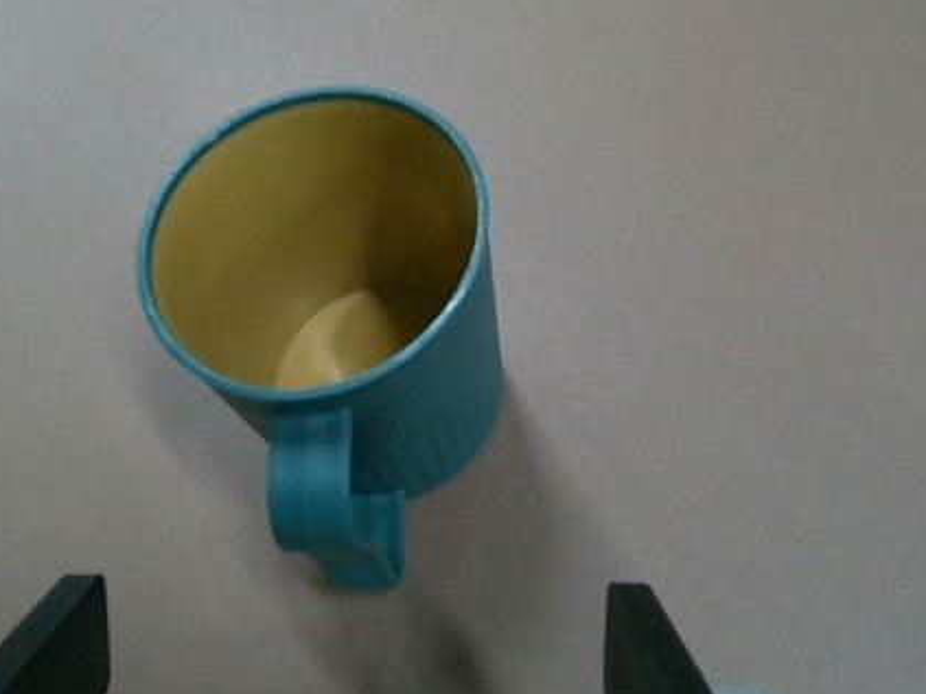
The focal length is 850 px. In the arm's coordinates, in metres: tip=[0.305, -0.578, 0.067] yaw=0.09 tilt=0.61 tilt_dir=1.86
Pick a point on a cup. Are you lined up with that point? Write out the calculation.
Cup: at (322, 309)
Where the gripper would land if lowered vertically: (418, 671)
Error right in the image ≈ -0.027 m
Error up in the image ≈ 0.109 m
Image right, in the arm's axes = (cos(yaw), sin(yaw)) = (cos(0.09), sin(0.09)) = (0.996, 0.090)
Image up, in the arm's axes = (-sin(yaw), cos(yaw)) = (-0.090, 0.996)
Move = error right × image right + error up × image up = -0.027 × (0.996, 0.090) + 0.109 × (-0.090, 0.996) = (-0.037, 0.106) m
Target = tip + move = (0.305, -0.578) + (-0.037, 0.106) = (0.268, -0.472) m
Distance to move = √((-0.037)² + 0.106²) = 0.112 m
Lined up (within 0.02 m)? 0.112 ≥ 0.02, so no
